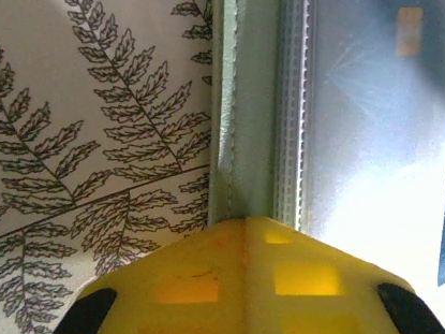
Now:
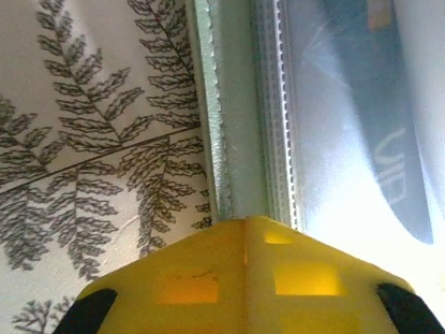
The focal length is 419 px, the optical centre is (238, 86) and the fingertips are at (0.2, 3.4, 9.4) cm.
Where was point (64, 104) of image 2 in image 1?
[7, 164]
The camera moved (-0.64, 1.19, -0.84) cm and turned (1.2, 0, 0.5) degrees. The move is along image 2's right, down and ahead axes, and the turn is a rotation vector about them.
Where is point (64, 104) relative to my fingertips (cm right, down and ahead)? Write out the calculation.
Match in image 1: (7, 164)
Lens distortion: small
Without the rotation = (7, 164) rotated by (-1.2, 0, -0.5) degrees = (7, 175)
Disparity in y = 175 - 104 = 71 px
Pixels from centre = 175 - 86 = 89 px
Depth = (focal length * move down - pixels from centre * move ahead) / disparity = (419 * 1.19 - 89 * (-0.84)) / 71 = (498.61 - (-74.76)) / 71 = 573.37 / 71 = 8.1 cm
Right of the camera = (x - centre x) * depth / focal length = (64 - 238) * 8.1 / 419 = -3.4 cm
Down from the camera = (y - centre y) * depth / focal length = (104 - 86) * 8.1 / 419 = 0.3 cm
Offset = (right, down, depth) - fingertips = (-3.4, 0.3, 8.1) - (0.2, 3.4, 9.4) = (-3.6, -3.1, -1.3) cm
Between the fingers? no
